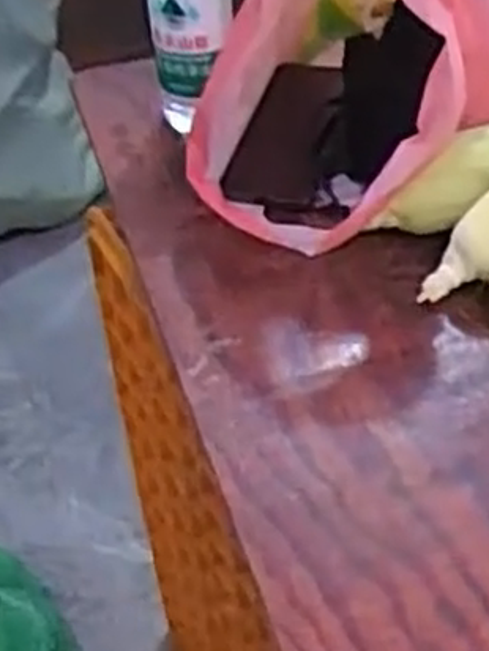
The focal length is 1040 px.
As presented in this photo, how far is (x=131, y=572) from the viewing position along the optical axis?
1384 mm

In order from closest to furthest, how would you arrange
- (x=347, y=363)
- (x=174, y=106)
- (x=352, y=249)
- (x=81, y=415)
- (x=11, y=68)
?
(x=347, y=363)
(x=352, y=249)
(x=174, y=106)
(x=81, y=415)
(x=11, y=68)

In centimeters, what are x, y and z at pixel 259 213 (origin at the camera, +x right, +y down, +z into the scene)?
(1.2, -8.5, 80.3)

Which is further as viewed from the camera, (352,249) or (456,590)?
(352,249)

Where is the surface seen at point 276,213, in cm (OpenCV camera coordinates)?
(2.6, -8.5, 80.8)

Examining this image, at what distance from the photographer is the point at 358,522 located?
58.1 cm

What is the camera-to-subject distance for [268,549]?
57.2 centimetres

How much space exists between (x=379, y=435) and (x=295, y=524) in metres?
0.085

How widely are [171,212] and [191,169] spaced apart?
3.9cm

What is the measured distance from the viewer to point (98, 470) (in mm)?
1581

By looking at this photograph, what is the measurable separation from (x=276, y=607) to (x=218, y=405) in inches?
6.18

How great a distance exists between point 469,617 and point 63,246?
1545 mm

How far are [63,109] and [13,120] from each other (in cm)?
9.2

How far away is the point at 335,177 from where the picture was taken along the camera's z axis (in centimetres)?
81.0

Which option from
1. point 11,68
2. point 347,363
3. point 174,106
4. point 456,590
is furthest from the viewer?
point 11,68

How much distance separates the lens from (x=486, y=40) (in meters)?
0.750

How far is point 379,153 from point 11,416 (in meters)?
1.036

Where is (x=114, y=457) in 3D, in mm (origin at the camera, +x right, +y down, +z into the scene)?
(-201, 207, 1625)

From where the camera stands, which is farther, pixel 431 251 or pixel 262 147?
pixel 262 147

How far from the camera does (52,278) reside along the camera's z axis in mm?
1981

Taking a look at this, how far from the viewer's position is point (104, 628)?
1.333 metres

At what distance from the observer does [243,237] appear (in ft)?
2.601

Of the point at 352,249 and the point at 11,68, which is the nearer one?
the point at 352,249
